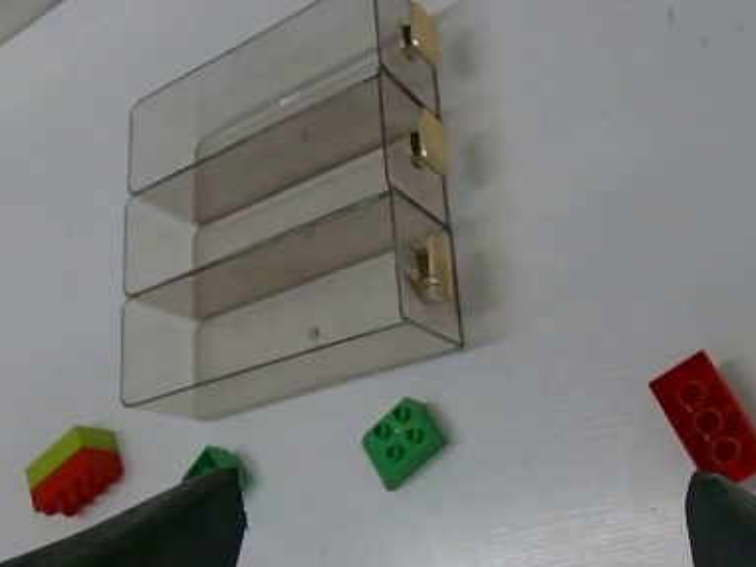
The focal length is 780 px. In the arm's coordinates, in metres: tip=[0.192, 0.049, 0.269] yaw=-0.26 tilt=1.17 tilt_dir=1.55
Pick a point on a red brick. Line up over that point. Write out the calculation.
Red brick: pixel (711, 415)
Spot straight below the gripper: (745, 547)
Offset right in the picture ~ -0.008 m
Offset up in the picture ~ 0.061 m
Picture right, in the arm's axes = (cos(yaw), sin(yaw)) = (cos(-0.26), sin(-0.26)) = (0.966, -0.257)
Picture up, in the arm's axes = (-sin(yaw), cos(yaw)) = (0.257, 0.966)
Move = offset right * picture right + offset up * picture up = -0.008 * (0.966, -0.257) + 0.061 * (0.257, 0.966) = (0.008, 0.061) m
New position = tip + move = (0.192, 0.049) + (0.008, 0.061) = (0.200, 0.110) m
Distance to move = sqrt(0.008**2 + 0.061**2) = 0.062 m
Lined up already (within 0.02 m)? 0.062 >= 0.02, so no
